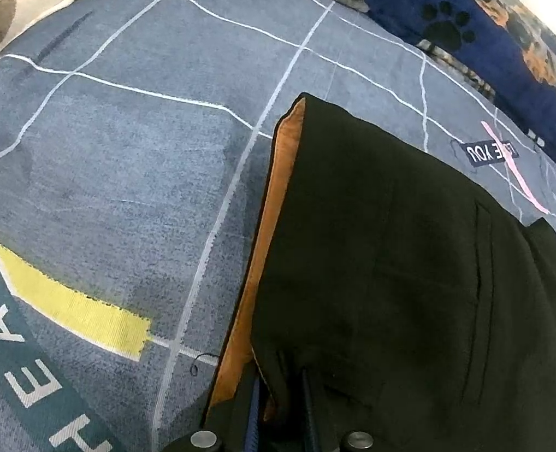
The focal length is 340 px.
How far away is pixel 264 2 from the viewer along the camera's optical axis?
0.277m

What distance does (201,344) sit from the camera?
0.122m

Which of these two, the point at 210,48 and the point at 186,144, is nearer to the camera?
the point at 186,144

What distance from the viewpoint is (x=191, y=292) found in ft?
0.426

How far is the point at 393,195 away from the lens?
0.141m

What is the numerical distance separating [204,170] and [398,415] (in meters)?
0.142

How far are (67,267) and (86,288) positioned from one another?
13mm

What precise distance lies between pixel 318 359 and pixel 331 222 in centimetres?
5.1

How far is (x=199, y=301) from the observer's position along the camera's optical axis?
129mm

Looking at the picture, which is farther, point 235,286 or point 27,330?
point 235,286

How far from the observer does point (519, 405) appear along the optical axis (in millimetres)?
138

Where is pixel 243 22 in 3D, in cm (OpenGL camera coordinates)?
(-2.8, 17.4, -24.5)

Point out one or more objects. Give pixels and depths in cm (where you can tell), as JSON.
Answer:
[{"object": "blue grid-patterned sheet", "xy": [102, 147], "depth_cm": 14.7}, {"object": "black pants", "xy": [413, 267], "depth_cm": 13.7}, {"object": "dog-print blanket", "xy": [517, 21]}]

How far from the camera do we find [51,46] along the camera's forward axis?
16.8 cm

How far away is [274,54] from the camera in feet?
0.763

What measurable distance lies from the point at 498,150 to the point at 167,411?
1.279ft

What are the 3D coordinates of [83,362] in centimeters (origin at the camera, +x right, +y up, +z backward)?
(-7.3, -4.7, -10.2)

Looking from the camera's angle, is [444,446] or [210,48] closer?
[444,446]
